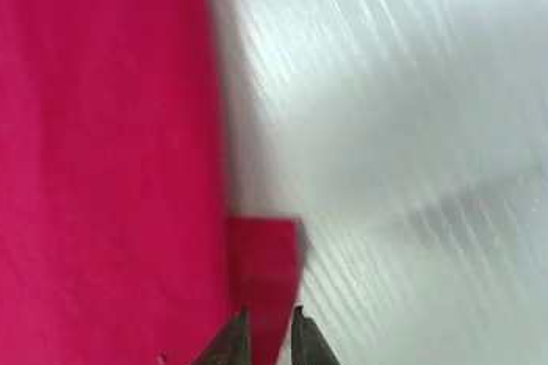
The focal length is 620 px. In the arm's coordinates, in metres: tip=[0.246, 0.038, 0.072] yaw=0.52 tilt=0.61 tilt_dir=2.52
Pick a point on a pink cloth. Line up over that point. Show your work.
Pink cloth: pixel (11, 257)
Where the gripper would land: (328, 255)
Offset right in the picture ≈ -0.116 m
Offset up in the picture ≈ -0.006 m
Picture right, in the arm's axes = (cos(yaw), sin(yaw)) = (cos(0.52), sin(0.52)) = (0.868, 0.497)
Picture up, in the arm's axes = (-sin(yaw), cos(yaw)) = (-0.497, 0.868)
Move = offset right * picture right + offset up * picture up = -0.116 * (0.868, 0.497) + (-0.006) * (-0.497, 0.868) = (-0.098, -0.063) m
Goal = tip + move = (0.246, 0.038) + (-0.098, -0.063) = (0.148, -0.025) m
Distance to move = sqrt((-0.098)^2 + (-0.063)^2) = 0.117 m
Lined up before moving (within 0.02 m)? 0.117 >= 0.02, so no
